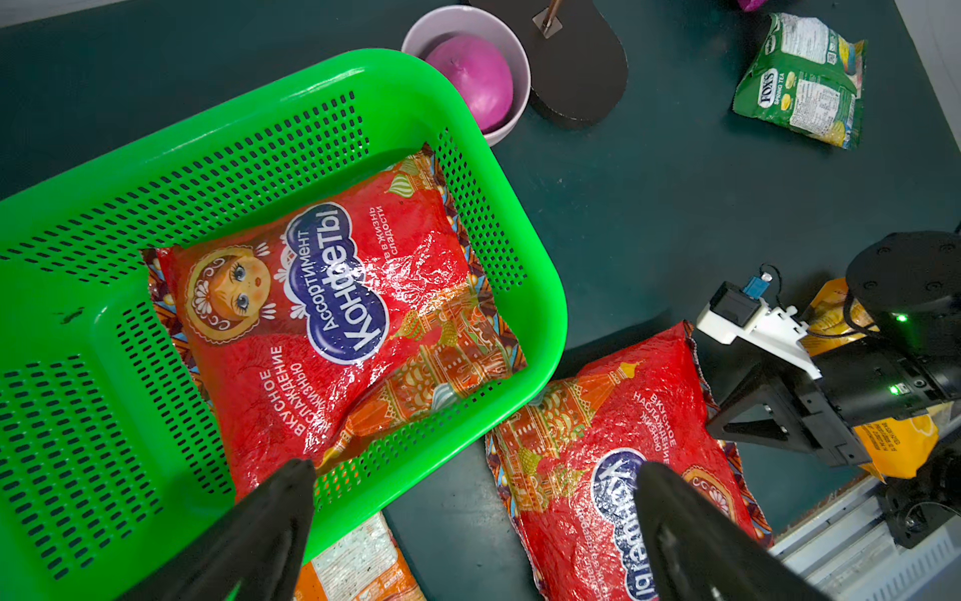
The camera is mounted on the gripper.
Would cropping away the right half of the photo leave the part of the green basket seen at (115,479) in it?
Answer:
Yes.
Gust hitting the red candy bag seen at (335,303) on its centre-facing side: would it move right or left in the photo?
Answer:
Left.
